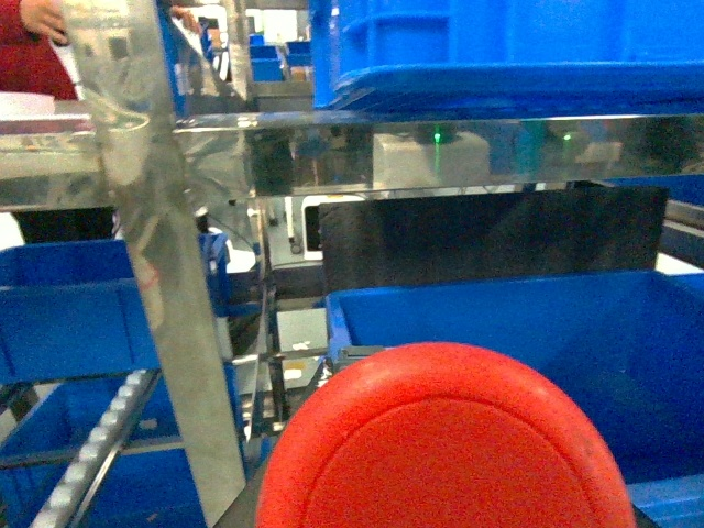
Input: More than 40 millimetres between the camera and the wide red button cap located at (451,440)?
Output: Yes.
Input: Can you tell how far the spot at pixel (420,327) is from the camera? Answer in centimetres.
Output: 60 centimetres.
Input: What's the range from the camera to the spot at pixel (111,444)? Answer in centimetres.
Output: 61 centimetres.
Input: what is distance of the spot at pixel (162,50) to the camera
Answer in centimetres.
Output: 19 centimetres.
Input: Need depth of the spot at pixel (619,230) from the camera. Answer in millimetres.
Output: 615 millimetres.
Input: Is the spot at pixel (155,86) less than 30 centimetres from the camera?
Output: Yes.
